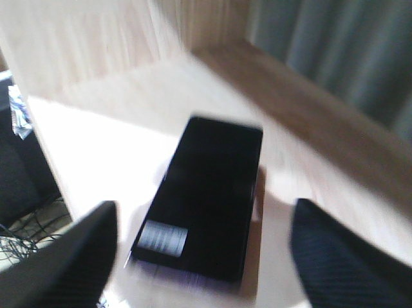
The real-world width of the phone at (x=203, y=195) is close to 7.6cm.
